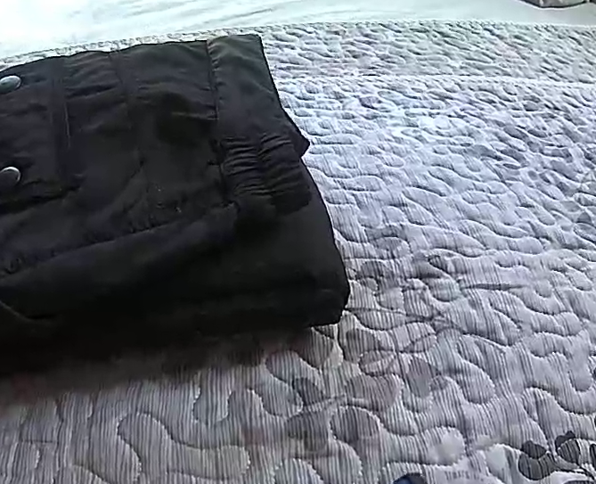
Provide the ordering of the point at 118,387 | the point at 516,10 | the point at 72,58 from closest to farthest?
1. the point at 118,387
2. the point at 72,58
3. the point at 516,10

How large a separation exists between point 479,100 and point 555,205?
0.155m

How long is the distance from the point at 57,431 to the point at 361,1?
25.73 inches

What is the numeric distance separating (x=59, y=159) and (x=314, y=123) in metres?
0.230

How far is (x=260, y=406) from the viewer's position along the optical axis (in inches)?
9.92

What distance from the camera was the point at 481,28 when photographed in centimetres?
63.6

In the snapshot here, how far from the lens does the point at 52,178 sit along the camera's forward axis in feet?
0.875

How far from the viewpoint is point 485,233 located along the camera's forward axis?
0.348 m

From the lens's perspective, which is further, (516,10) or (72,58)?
(516,10)

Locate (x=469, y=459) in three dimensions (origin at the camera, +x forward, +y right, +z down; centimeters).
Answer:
(23.9, 8.6, 9.8)

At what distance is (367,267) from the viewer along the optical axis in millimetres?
321

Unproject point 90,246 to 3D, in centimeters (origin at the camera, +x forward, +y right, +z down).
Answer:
(23.2, -9.2, 0.1)

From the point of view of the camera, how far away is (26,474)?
0.701 ft

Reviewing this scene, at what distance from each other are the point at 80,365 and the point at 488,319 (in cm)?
22.4

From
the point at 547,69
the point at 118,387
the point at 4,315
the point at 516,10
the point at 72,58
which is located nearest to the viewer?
the point at 4,315

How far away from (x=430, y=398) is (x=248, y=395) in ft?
0.302

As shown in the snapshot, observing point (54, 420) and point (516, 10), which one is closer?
point (54, 420)

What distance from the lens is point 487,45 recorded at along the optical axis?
59.2 centimetres

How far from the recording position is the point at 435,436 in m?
0.246

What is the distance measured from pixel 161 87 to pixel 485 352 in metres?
0.229

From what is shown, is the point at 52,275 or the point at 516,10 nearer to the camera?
the point at 52,275

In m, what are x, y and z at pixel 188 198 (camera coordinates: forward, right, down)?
(0.256, -0.051, -0.021)

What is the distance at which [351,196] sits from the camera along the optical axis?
36.8cm
